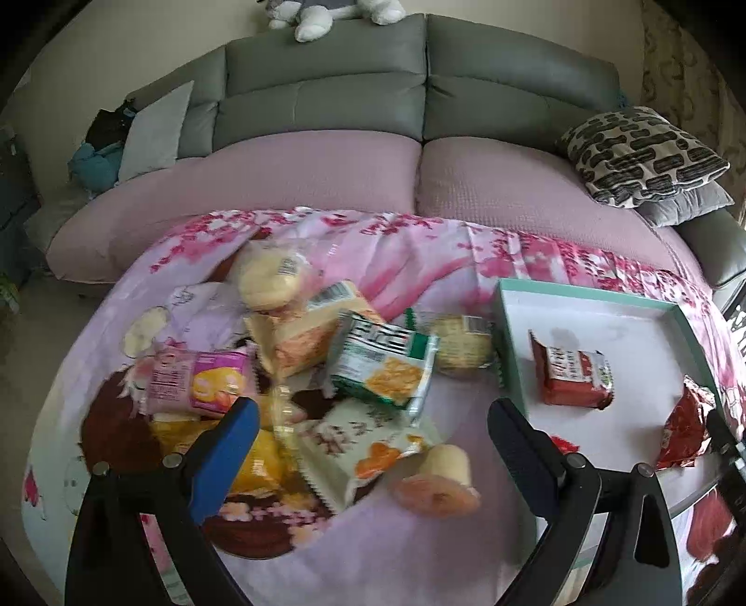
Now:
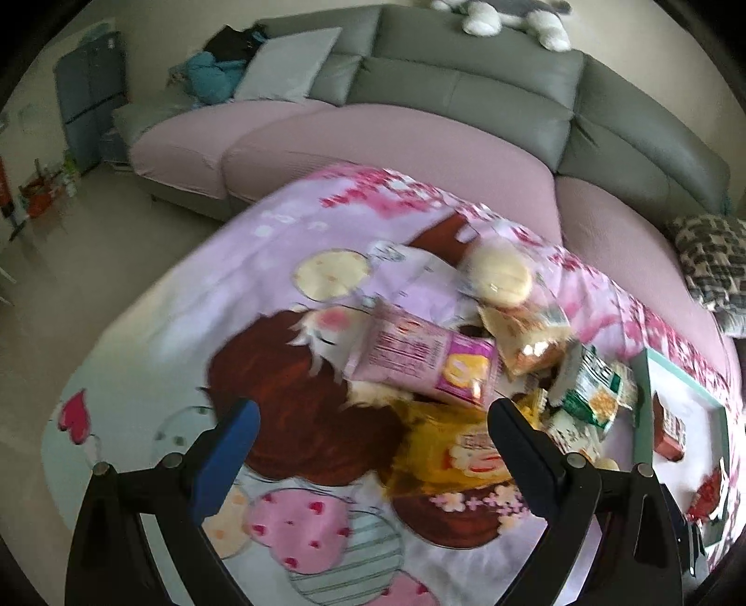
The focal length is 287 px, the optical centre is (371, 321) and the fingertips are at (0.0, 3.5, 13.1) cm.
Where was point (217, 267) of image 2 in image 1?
[85, 351]
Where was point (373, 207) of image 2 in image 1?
[186, 256]
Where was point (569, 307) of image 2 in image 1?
[383, 275]
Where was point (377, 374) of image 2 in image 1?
[155, 404]
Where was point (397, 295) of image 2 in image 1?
[182, 332]
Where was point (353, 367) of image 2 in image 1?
[145, 404]
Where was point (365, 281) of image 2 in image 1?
[163, 329]
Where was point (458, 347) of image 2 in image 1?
[201, 365]
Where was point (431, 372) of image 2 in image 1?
[184, 394]
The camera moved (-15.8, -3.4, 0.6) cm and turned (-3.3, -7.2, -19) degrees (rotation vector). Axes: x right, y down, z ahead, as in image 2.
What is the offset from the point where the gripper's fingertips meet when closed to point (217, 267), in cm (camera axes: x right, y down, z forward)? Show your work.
Same point in image 1: (85, 351)
Lens distortion: too large to triangulate
Depth by eye: about 24.1 cm
Right of the camera: about -14.6 cm
Down from the camera: about -5.1 cm
From the fingertips = (right, down, depth) - fingertips = (-14.6, -5.1, 24.1) - (0.0, 3.5, 13.1) = (-14.6, -8.6, 11.0) cm
Between the fingers? no
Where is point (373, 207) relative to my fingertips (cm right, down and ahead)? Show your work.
Same point in image 1: (186, 256)
Lens distortion: too large to triangulate
Depth by eye: about 32.1 cm
Right of the camera: about 0.2 cm
Down from the camera: about -13.5 cm
From the fingertips = (right, down, depth) - fingertips = (0.2, -13.5, 32.1) - (0.0, 3.5, 13.1) = (0.2, -17.0, 19.0) cm
Between the fingers? no
